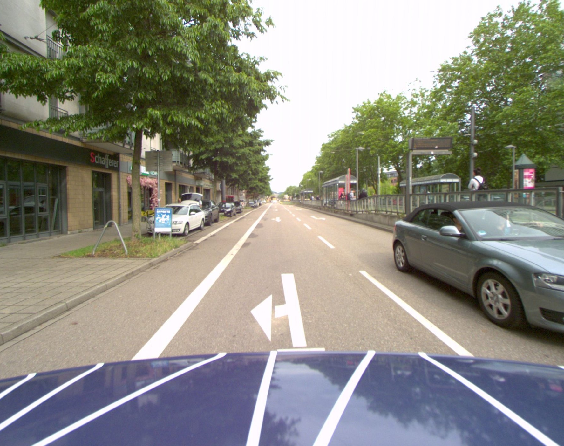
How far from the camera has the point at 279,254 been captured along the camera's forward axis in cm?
895

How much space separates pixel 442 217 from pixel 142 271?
6.39 meters

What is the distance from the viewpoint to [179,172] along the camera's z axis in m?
26.4

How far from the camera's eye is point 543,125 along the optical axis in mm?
26302

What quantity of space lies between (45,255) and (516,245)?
450 inches

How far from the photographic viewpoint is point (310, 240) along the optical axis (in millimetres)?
11924

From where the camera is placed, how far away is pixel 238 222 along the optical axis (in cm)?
2245

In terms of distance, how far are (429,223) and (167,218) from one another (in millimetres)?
8519

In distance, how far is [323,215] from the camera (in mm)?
27121

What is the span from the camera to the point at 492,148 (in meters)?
32.3

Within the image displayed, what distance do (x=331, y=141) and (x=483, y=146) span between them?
27650 mm

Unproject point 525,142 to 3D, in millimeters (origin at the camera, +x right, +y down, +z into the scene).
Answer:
(25417, -8397, 30534)

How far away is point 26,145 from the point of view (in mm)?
9916

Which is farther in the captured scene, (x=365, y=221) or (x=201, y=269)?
(x=365, y=221)

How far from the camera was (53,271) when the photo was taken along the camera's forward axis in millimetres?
6731

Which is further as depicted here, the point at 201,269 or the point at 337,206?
the point at 337,206

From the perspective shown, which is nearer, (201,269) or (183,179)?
(201,269)

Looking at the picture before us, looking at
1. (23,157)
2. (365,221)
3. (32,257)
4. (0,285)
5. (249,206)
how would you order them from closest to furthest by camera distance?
1. (0,285)
2. (32,257)
3. (23,157)
4. (365,221)
5. (249,206)

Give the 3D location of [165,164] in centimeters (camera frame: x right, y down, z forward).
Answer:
(-428, -214, 1036)

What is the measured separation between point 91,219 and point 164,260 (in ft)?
27.2

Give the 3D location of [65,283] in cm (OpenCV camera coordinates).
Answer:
(-436, 121, 579)

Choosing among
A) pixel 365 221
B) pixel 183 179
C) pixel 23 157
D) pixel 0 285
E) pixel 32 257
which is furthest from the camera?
pixel 183 179

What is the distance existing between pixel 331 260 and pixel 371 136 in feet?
133
